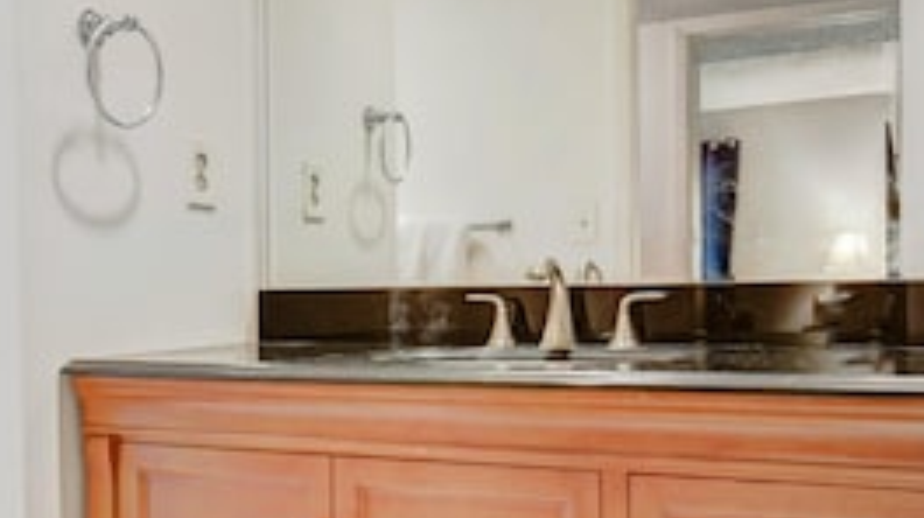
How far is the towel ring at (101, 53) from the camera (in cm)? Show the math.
Edges: (115, 14), (134, 130)
Physical span ~ 19.2 cm
Span in pixels = sqrt((134 - 115)**2 + (130 - 14)**2) = 118 px
Focal length ~ 1030 px
Distance from the camera = focal length * physical span / span in pixels = 1030 * 19.2 / 118 = 167.6 cm
